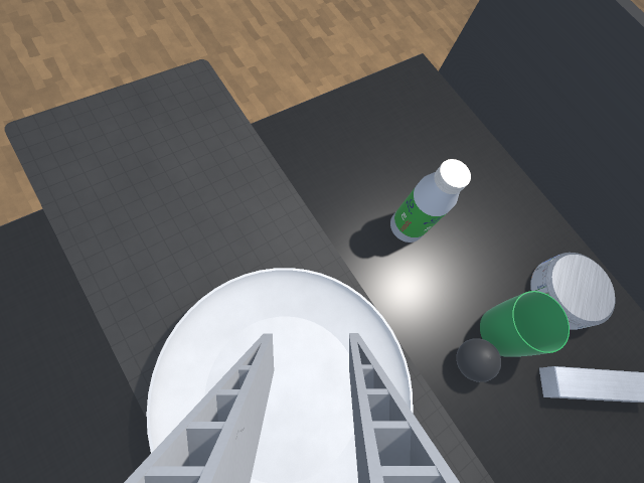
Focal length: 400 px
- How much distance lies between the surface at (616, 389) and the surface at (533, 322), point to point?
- 103 mm
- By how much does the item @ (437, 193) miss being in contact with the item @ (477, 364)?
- 122 mm
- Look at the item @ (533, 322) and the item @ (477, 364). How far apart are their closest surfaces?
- 7 mm
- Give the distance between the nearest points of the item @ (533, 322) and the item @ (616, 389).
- 24 mm
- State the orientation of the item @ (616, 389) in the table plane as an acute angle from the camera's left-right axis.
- 3°
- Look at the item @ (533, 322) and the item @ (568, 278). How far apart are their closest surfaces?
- 26 mm
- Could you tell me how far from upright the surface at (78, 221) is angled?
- 90°
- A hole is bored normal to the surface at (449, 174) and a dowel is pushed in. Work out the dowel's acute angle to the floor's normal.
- 0°
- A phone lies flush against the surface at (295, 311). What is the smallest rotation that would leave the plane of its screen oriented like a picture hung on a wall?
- 70°
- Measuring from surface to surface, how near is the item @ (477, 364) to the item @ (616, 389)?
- 62 mm
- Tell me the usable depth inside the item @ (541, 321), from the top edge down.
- 62 mm
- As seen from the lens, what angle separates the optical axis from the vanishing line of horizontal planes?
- 66°
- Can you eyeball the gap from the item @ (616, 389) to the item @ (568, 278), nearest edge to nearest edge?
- 45 mm
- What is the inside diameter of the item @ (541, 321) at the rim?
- 58 mm
